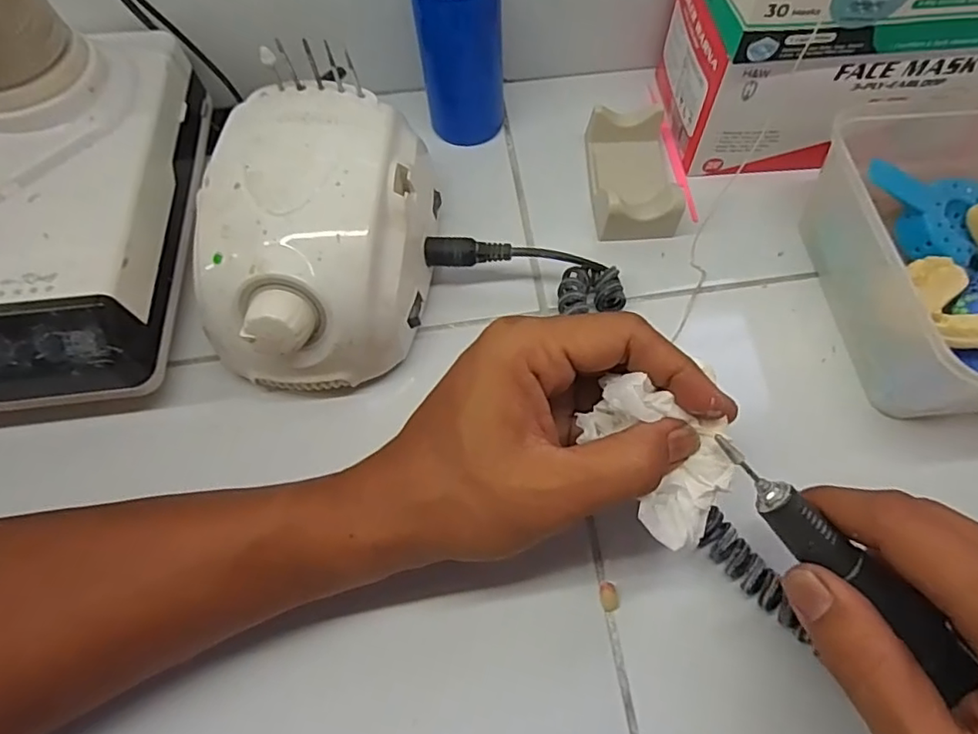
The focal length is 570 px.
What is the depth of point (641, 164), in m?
0.334
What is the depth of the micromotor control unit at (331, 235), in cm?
29.3
